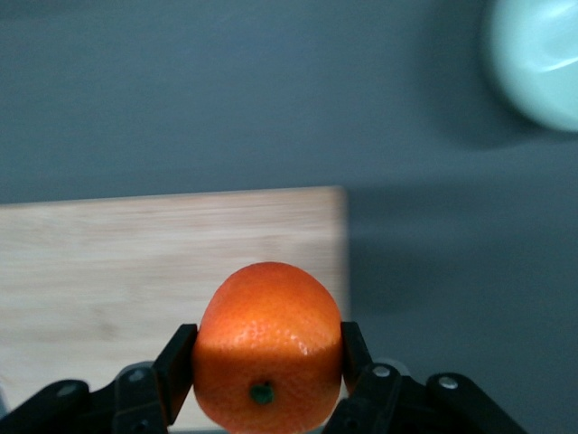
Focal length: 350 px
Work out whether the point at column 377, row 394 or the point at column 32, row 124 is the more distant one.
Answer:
the point at column 32, row 124
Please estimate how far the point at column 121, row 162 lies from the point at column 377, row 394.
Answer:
10.3 inches
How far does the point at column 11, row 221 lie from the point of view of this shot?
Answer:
11.2 inches
